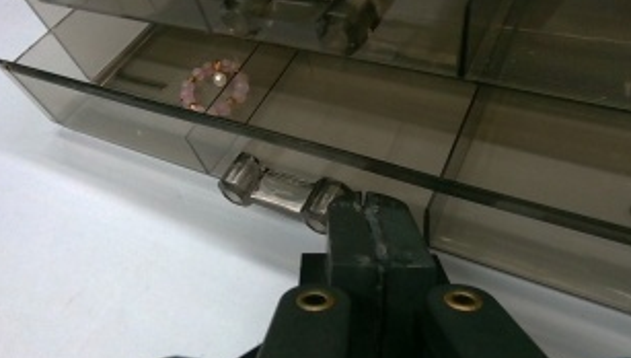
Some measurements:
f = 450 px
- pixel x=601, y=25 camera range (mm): 76
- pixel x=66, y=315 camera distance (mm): 126
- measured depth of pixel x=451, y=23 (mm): 89
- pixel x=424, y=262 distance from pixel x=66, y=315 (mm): 110
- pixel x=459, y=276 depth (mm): 103
